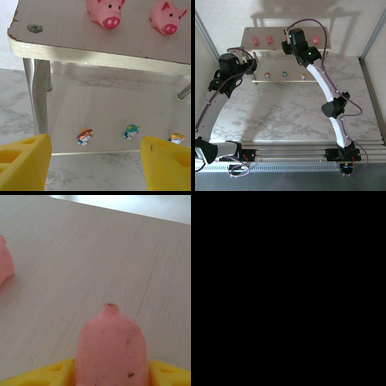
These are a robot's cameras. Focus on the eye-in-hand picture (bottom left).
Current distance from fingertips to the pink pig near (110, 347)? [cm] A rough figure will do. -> 3
